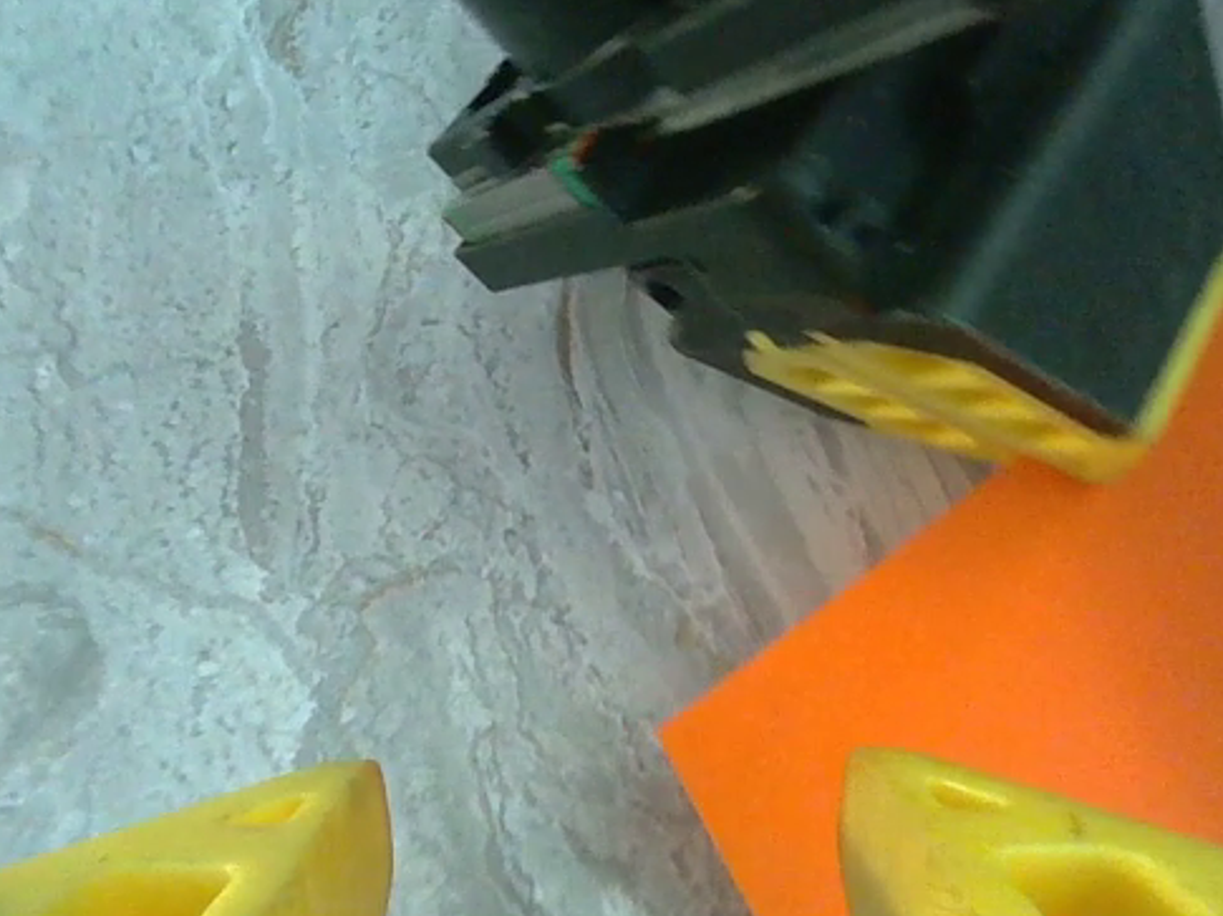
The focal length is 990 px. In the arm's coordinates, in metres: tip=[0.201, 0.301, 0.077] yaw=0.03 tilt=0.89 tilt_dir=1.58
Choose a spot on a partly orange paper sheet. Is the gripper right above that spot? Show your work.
Partly orange paper sheet: at (1171, 644)
Where the gripper would land: (609, 840)
Gap right in the image ≈ 0.088 m
Gap up in the image ≈ 0.026 m
Image right, in the arm's axes = (cos(yaw), sin(yaw)) = (cos(0.03), sin(0.03)) = (1.000, 0.030)
Image up, in the arm's axes = (-sin(yaw), cos(yaw)) = (-0.030, 1.000)
Move = gap right × image right + gap up × image up = 0.088 × (1.000, 0.030) + 0.026 × (-0.030, 1.000) = (0.087, 0.029) m
New position = tip + move = (0.201, 0.301) + (0.087, 0.029) = (0.288, 0.330) m
Distance to move = √(0.087² + 0.029²) = 0.092 m
Lined up (within 0.02 m)? 0.092 ≥ 0.02, so no
